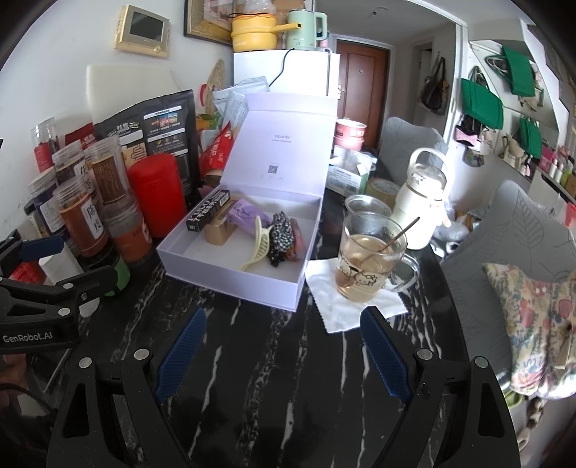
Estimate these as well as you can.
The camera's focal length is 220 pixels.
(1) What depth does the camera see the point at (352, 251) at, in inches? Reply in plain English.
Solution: Relative to the camera, the point at (352, 251) sits at a depth of 9.9 inches.
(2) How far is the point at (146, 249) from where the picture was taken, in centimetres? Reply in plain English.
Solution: The depth of the point at (146, 249) is 35.4 centimetres.
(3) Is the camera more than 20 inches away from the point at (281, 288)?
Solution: nope
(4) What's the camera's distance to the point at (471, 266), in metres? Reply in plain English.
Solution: The z-distance from the camera to the point at (471, 266) is 0.405 metres.
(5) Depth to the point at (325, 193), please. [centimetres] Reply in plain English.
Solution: The camera sees the point at (325, 193) at a depth of 55.3 centimetres.
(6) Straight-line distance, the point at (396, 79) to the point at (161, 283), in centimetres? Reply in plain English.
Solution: In the real scene, the point at (396, 79) and the point at (161, 283) are separated by 382.3 centimetres, point to point.
